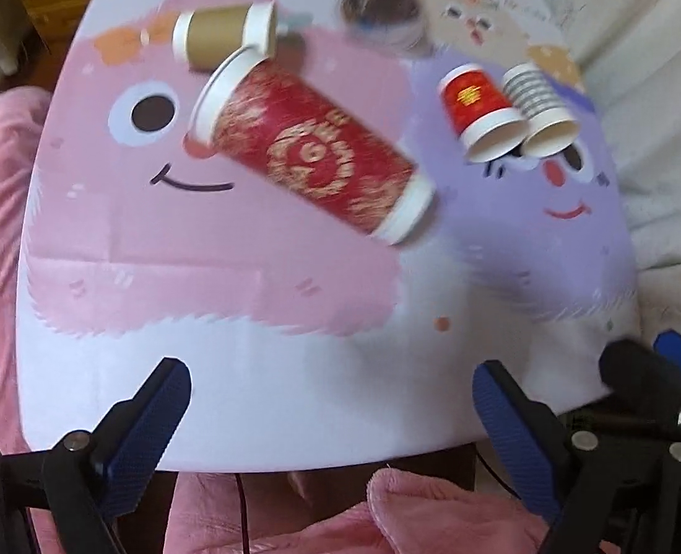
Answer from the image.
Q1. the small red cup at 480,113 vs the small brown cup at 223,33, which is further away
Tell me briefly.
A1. The small red cup is deeper.

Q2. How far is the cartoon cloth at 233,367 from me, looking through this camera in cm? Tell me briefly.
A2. Depth: 30.4 centimeters.

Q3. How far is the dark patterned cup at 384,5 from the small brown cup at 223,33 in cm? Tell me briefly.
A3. Close to 19.9 centimeters.

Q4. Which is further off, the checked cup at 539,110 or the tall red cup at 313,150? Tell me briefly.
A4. The checked cup is the farther one.

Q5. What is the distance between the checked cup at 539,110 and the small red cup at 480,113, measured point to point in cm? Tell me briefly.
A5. About 9.3 centimeters apart.

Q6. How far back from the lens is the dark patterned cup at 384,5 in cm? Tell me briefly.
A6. The depth is 35.9 centimeters.

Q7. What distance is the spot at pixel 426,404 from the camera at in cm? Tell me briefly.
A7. The camera is 33.7 centimeters from the spot at pixel 426,404.

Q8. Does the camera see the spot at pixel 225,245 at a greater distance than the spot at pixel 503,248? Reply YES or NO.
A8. NO

